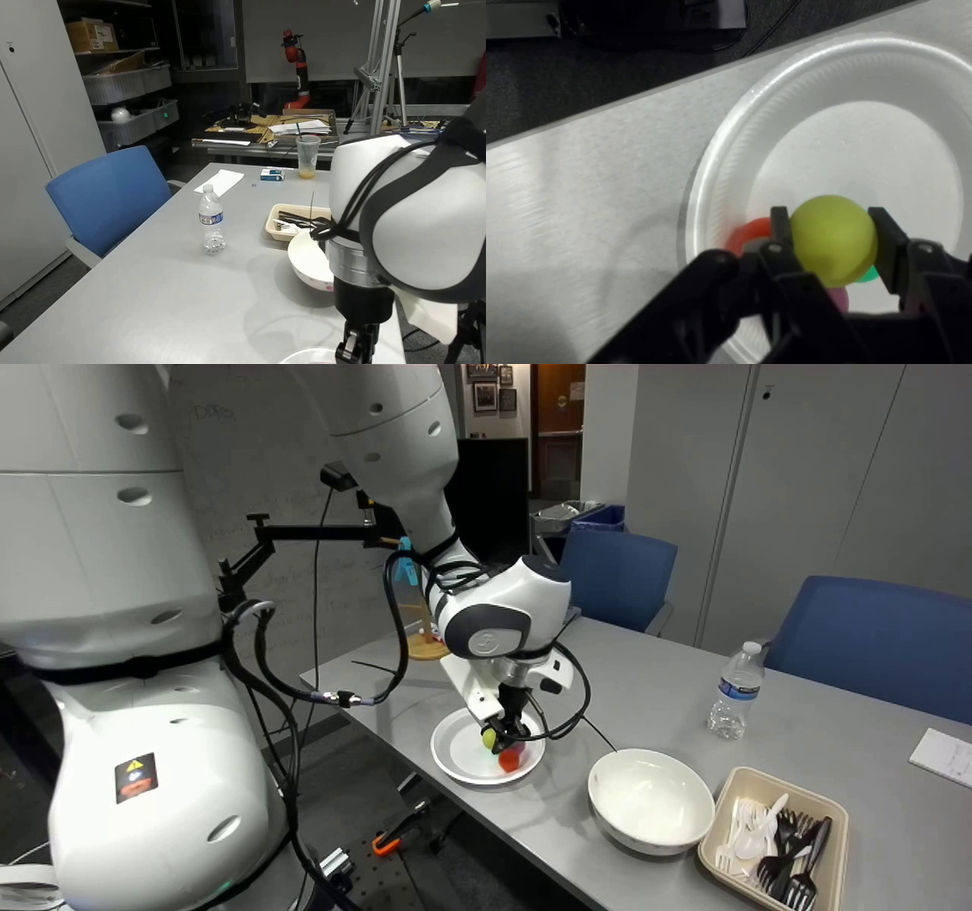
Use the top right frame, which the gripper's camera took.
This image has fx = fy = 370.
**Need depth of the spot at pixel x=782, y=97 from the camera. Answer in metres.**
0.201 metres

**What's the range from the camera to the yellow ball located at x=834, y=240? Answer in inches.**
5.7 inches

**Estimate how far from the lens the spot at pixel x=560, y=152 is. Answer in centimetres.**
20.9 centimetres

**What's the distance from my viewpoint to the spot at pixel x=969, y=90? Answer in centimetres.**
20.7 centimetres

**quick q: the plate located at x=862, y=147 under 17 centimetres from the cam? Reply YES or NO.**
NO

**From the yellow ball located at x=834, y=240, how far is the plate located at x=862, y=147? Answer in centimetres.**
10.6 centimetres

